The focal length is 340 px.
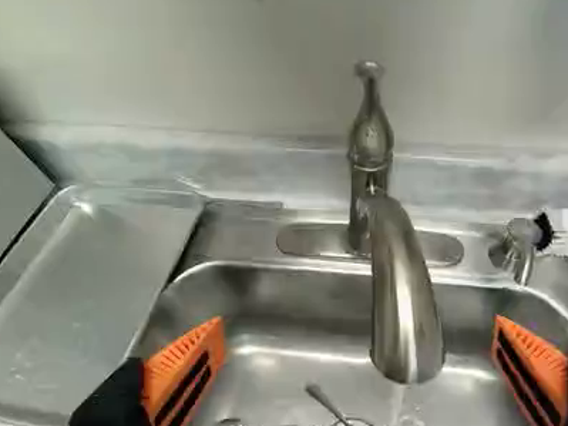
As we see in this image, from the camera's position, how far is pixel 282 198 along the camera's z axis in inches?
21.55

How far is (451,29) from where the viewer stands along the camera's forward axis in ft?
1.116

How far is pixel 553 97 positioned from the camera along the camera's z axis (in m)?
0.353

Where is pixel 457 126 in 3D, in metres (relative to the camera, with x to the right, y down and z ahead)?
(0.223, -0.114, 0.416)

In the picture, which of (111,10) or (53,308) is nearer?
(111,10)

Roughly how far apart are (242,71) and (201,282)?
283mm

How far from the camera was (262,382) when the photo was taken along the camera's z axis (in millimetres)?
573

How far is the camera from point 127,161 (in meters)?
0.578

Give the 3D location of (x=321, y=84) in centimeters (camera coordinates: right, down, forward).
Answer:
(4.7, -15.4, 42.9)

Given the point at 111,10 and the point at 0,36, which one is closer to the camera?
the point at 111,10

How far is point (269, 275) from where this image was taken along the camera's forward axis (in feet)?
1.603

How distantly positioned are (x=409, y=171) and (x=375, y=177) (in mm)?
137

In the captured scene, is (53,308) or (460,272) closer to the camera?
(460,272)

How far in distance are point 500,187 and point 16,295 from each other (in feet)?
2.196

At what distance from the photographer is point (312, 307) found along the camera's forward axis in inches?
20.36

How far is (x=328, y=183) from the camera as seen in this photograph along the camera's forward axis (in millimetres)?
509

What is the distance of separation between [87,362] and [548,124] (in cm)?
62.5

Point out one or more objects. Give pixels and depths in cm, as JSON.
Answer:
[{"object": "running tap", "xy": [403, 305], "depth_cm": 20.3}]
